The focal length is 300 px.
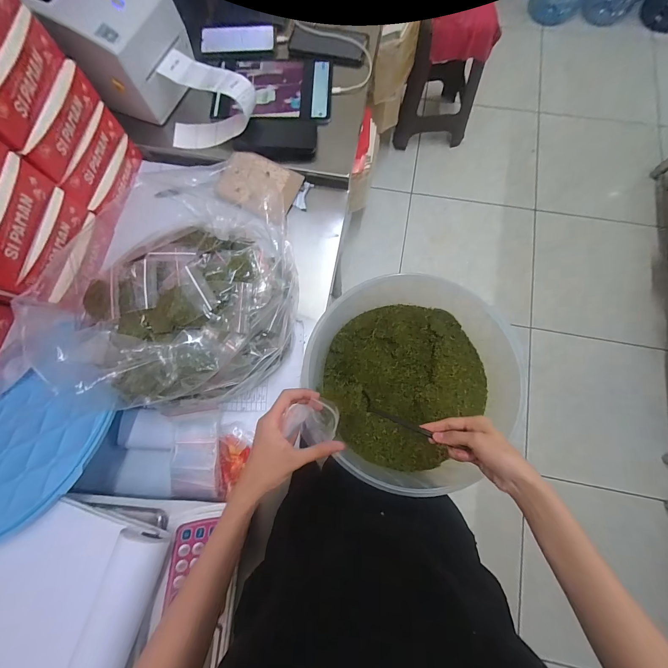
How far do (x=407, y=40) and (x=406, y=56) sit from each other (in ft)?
0.21

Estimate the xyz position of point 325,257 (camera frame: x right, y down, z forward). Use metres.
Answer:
(-0.016, -0.148, 0.590)

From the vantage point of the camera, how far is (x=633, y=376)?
1304 millimetres

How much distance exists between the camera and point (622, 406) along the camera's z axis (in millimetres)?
1319

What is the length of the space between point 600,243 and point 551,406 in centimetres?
87.1

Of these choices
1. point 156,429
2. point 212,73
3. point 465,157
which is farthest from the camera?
point 465,157

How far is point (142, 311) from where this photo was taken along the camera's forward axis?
16.02 inches

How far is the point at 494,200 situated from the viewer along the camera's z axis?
5.349ft

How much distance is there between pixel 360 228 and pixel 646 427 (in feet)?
4.95

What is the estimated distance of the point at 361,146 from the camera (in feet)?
3.66

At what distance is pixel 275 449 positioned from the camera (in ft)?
1.11

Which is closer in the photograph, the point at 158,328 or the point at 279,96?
the point at 158,328

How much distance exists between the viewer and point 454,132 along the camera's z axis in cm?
164.1

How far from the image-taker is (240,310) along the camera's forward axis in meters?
0.42

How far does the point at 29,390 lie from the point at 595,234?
2.22 m

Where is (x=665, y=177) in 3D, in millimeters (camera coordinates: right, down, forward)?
(1693, -800, 1553)

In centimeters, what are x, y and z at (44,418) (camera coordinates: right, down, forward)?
(-43.1, 12.6, 45.2)

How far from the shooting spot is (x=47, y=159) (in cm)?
46.5

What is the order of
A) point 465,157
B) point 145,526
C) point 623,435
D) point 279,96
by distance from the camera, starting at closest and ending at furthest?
point 145,526
point 279,96
point 623,435
point 465,157

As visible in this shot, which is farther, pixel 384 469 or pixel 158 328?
pixel 384 469

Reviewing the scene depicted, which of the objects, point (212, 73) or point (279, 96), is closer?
point (212, 73)

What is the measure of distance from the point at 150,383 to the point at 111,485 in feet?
0.78

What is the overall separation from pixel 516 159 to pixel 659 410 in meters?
1.31
